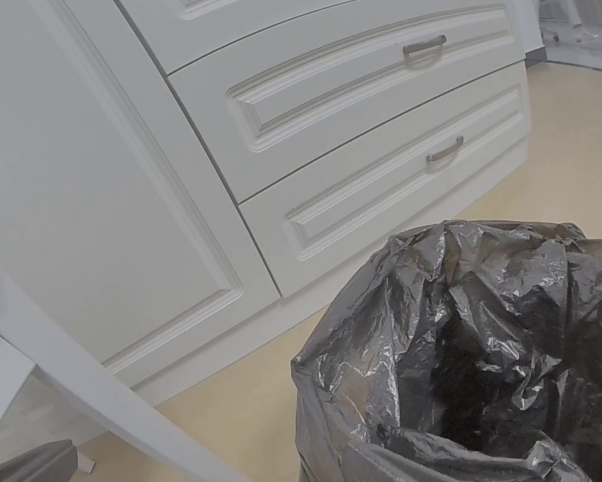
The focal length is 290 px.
Estimate the distance that separates the surface at (83, 427) and the surface at (447, 154).
(A) 0.469 metres
(B) 0.859 metres
(C) 2.875 metres
(D) 1.571 metres

(B) 0.859 metres

Which one's further back, the surface at (152, 421) or the surface at (447, 154)?
(A) the surface at (152, 421)
(B) the surface at (447, 154)

(B) the surface at (447, 154)

Distance between the surface at (166, 221) and the surface at (152, 421) please
(A) 0.258 metres
(B) 0.153 metres

(A) 0.258 metres

Tell me: the surface at (194, 453) or the surface at (83, 427), which is nearer the camera?
(A) the surface at (83, 427)
(B) the surface at (194, 453)

(B) the surface at (194, 453)

Q: distance between the surface at (95, 411) and the surface at (194, 453)?
(A) 0.104 metres
(B) 0.224 metres
(C) 0.070 metres
(D) 0.152 metres

(A) 0.104 metres

